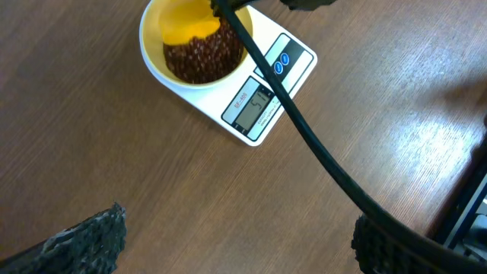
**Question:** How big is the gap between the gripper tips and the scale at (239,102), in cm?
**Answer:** 23.5 cm

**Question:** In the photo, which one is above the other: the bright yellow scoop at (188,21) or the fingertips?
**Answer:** the bright yellow scoop at (188,21)

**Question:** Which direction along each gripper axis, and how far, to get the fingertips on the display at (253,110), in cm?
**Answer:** right: 1.2 cm; down: 3.8 cm; forward: 23.1 cm

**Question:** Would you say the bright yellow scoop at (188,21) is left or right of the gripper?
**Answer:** left

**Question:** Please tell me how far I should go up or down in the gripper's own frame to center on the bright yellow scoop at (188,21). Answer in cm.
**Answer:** up: 6.8 cm

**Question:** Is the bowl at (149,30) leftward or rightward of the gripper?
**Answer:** left

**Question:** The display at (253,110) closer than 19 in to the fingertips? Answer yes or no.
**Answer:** yes

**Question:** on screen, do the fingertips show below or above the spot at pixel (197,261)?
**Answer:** above

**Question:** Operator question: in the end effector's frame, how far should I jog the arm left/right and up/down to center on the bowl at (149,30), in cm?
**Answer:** left: 10.4 cm; up: 5.9 cm

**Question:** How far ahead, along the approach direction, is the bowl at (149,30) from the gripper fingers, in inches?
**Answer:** 8.8 in

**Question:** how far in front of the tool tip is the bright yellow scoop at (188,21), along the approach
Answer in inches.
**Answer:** 8.4 in

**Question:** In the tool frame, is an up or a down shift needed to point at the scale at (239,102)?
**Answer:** down

